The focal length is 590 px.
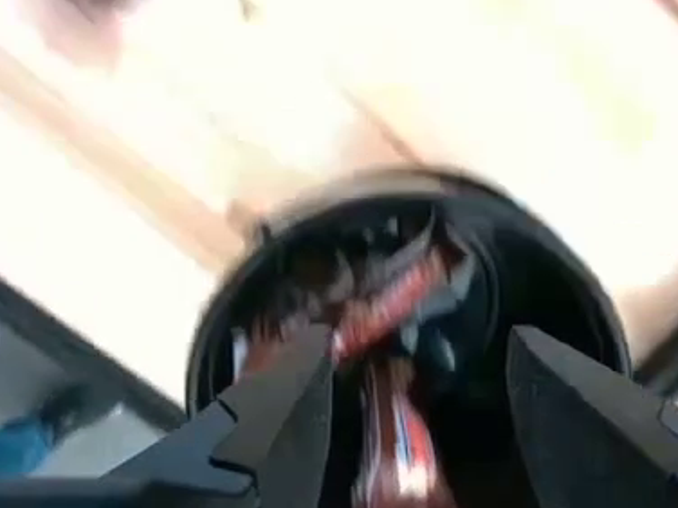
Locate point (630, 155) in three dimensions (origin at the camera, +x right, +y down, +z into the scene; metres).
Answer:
(0.145, -0.049, 0.282)

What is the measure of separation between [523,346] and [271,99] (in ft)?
0.717

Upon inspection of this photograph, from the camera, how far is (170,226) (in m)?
0.300

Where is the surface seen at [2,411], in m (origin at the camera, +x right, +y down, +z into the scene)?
(-0.686, 0.323, 1.242)

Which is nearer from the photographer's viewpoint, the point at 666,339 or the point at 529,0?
the point at 529,0

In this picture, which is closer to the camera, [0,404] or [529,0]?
[529,0]

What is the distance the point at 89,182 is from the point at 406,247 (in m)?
0.159

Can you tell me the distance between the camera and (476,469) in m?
0.241

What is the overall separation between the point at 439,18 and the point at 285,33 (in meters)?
0.072

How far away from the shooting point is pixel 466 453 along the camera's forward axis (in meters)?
0.252

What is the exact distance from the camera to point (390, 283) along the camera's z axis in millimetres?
255

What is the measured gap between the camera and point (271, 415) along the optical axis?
0.072 m

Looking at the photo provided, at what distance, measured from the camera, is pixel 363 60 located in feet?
0.910

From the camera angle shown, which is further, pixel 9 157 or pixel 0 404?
pixel 0 404

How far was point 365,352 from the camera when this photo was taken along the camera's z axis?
26.3cm

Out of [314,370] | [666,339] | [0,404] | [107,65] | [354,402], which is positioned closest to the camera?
[314,370]

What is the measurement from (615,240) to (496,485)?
0.141 metres

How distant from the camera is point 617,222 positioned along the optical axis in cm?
29.0

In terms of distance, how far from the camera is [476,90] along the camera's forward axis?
278 mm

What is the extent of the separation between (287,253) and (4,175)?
0.178 meters

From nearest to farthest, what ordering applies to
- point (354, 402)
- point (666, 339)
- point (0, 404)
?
point (354, 402), point (666, 339), point (0, 404)

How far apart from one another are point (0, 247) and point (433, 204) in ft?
0.767

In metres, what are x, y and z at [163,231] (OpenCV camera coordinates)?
(-0.087, -0.011, 0.300)
